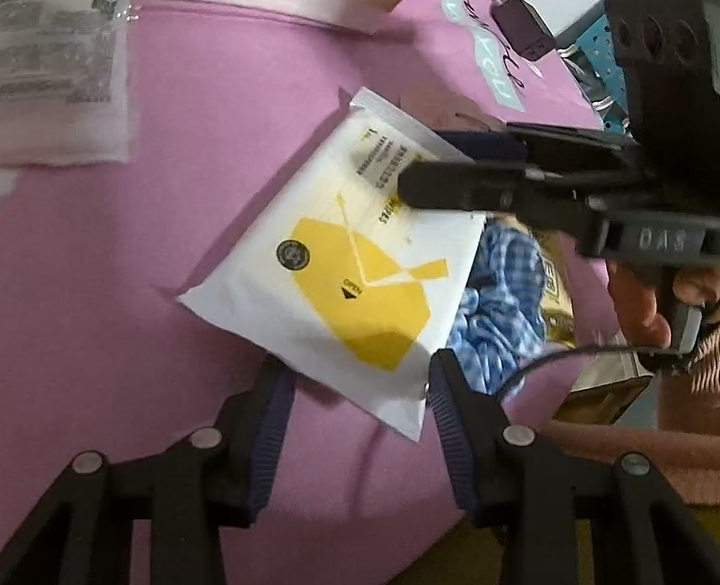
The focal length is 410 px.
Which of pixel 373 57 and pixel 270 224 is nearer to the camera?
pixel 270 224

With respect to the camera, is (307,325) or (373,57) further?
(373,57)

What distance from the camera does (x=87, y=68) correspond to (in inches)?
3.83

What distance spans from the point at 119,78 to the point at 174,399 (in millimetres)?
107

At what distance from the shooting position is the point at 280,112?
0.487ft

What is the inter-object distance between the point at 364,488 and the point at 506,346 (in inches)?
3.03

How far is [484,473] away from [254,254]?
89mm

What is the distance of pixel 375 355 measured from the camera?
12.4cm

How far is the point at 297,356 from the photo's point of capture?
0.12 m

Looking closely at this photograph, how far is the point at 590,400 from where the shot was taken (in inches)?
44.59

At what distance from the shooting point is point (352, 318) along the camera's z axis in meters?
0.13

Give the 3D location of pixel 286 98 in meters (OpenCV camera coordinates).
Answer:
(-0.031, -0.080, 0.153)

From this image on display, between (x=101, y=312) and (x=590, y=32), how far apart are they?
991 mm

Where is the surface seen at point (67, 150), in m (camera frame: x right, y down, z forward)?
(-0.090, -0.041, 0.094)

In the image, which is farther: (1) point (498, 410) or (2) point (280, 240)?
(2) point (280, 240)

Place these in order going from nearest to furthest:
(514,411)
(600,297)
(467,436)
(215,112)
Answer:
(467,436), (215,112), (514,411), (600,297)

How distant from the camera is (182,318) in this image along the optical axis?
0.11m

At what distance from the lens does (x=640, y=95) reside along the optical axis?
0.14 m

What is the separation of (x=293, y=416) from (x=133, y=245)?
7.0cm

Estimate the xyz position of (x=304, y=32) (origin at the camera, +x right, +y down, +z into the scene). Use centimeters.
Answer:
(-2.8, -12.7, 17.0)

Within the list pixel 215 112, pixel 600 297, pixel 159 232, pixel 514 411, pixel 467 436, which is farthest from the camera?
pixel 600 297

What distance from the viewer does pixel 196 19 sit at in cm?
13.4

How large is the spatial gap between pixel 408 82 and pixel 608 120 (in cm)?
102.7
